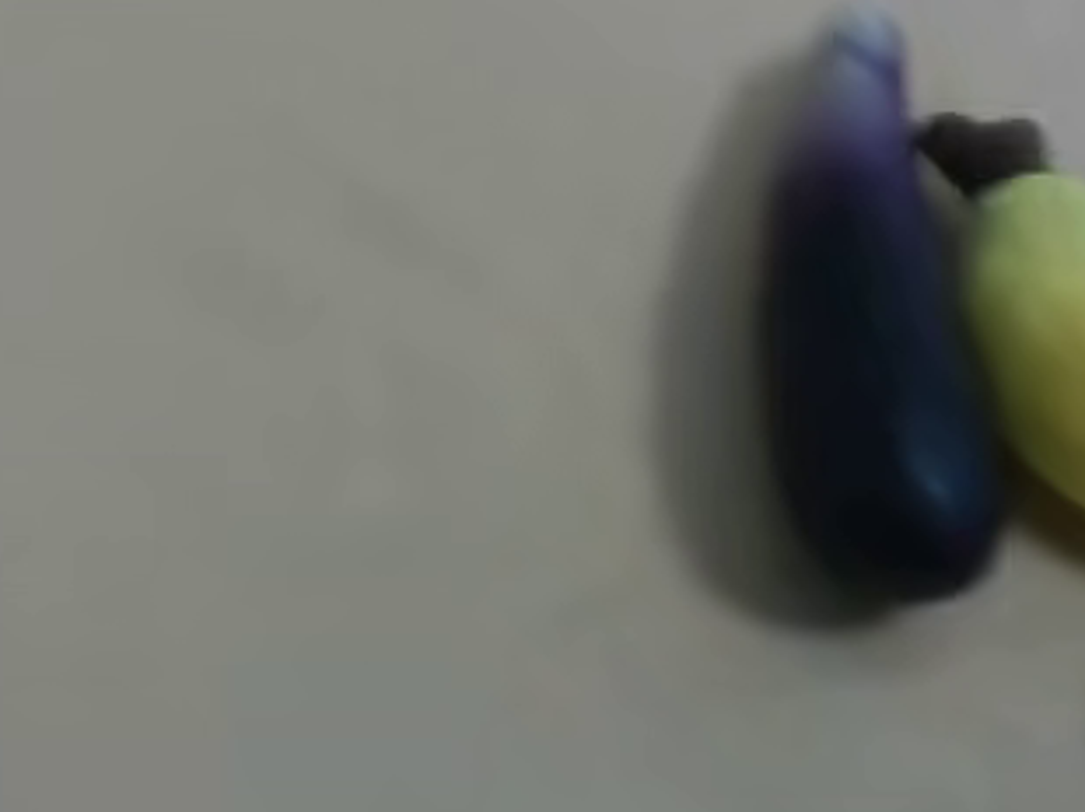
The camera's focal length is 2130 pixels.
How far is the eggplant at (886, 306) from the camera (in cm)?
42.4
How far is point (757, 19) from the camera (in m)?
0.511
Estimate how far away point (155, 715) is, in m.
0.400
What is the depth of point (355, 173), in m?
0.478
